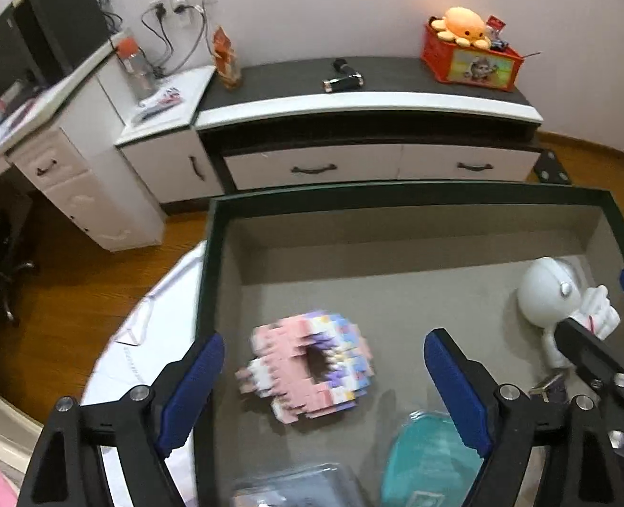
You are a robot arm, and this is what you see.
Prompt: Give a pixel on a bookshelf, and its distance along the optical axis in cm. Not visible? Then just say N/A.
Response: N/A

Prompt: Determine whether the surface at (267, 368) is positioned at a distance of less than 6 cm from the camera.
Response: no

Prompt: what is distance of the surface at (423, 490) to the camera
Measure in cm. Leave out the unit.
Response: 9.0

Prompt: I want to know how far the pink brick model is from the camera. Measure in cm. Leave out the unit. Not visible? Then just say N/A.
Response: 13.2

